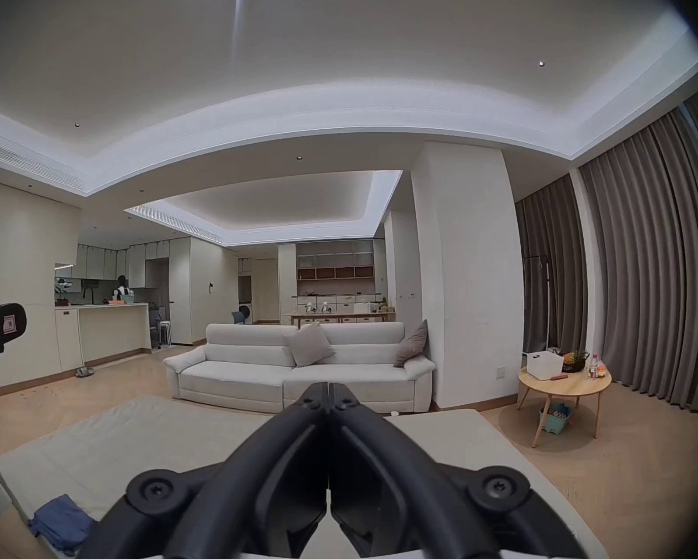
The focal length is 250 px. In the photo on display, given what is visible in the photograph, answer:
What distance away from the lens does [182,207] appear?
11.859 ft

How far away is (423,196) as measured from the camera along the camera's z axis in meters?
2.17

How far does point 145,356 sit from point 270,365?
2.97 m

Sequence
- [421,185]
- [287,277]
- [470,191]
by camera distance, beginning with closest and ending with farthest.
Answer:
1. [470,191]
2. [421,185]
3. [287,277]

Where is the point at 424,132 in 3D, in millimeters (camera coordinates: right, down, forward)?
(649, -1207, 1794)

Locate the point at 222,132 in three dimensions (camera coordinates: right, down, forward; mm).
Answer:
(-1098, -1322, 1773)

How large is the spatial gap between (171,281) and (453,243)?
211.92 inches

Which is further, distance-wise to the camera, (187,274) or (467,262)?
(187,274)

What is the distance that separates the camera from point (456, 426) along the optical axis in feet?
3.11

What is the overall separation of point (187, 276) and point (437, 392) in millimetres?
4998

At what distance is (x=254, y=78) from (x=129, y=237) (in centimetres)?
466.1

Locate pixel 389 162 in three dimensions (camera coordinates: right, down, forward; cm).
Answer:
(42.8, -117.5, 232.6)

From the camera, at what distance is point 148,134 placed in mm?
1654

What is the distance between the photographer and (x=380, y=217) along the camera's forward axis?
4446 millimetres

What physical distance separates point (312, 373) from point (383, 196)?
2.74m

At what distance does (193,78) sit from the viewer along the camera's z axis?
1.25 metres

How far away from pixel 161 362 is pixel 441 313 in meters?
4.17

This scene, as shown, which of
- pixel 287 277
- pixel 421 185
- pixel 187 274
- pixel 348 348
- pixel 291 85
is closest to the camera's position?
pixel 291 85

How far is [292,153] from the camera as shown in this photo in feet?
6.68

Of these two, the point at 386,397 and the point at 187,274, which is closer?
the point at 386,397

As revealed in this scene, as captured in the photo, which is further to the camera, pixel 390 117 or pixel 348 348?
pixel 348 348

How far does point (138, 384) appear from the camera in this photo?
2.16 metres

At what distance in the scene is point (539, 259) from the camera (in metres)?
2.92
